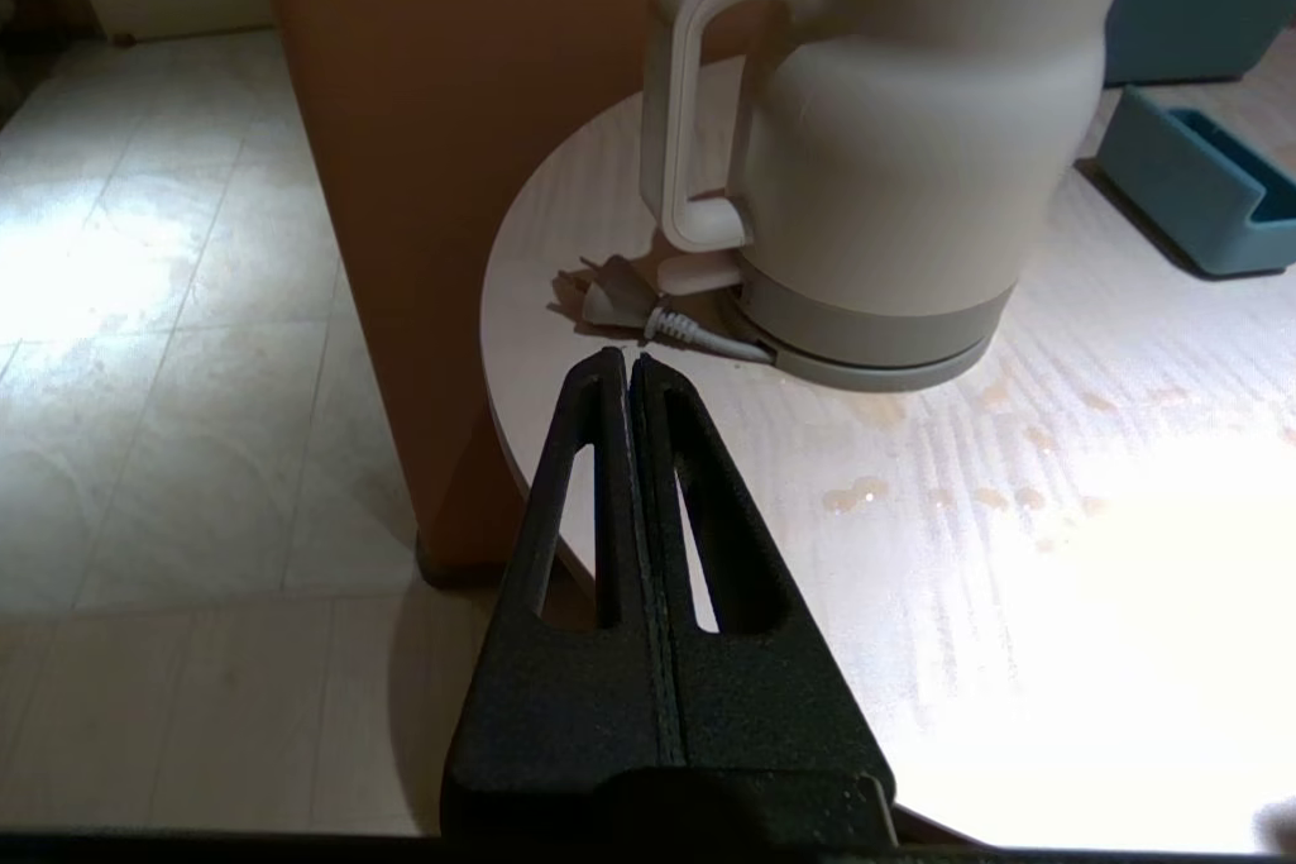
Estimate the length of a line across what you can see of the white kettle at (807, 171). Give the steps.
Real size ≈ 17.4 cm
Edges: (642, 171), (1063, 171)
Size in pixels = 1063 - 642 = 421 px
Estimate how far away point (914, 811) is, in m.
0.278
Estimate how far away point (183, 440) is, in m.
1.492
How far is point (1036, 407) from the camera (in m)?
0.401
